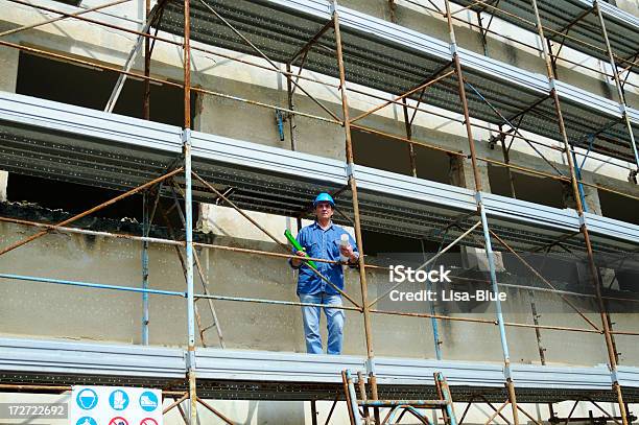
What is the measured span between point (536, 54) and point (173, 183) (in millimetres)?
8644

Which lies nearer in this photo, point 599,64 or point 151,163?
point 151,163

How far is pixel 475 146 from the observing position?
12344 millimetres

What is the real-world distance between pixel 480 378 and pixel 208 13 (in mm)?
5255

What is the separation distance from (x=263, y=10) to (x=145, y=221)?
295 cm

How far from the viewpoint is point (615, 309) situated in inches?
495

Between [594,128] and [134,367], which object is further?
[594,128]

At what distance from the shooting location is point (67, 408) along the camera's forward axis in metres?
7.55

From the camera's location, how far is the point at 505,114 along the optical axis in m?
12.3

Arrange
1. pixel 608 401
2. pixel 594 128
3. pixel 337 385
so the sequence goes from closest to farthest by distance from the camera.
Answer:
1. pixel 337 385
2. pixel 608 401
3. pixel 594 128

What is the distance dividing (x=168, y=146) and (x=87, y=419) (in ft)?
8.76

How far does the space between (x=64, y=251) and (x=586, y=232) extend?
6.77 metres

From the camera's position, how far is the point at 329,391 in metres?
7.81

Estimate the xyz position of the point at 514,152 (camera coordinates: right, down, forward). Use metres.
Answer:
(3.23, -0.99, 12.77)

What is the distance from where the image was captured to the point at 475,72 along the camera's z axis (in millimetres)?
10922

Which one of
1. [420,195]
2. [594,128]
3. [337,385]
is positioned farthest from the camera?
[594,128]

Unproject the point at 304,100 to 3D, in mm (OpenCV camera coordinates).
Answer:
(-210, -1550, 10695)

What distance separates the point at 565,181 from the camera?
11.9 metres

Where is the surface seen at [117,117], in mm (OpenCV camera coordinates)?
(-1897, -892, 7234)

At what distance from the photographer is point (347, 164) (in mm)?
8633

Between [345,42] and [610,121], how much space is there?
533 centimetres

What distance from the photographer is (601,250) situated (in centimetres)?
1195

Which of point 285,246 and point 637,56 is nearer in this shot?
point 285,246
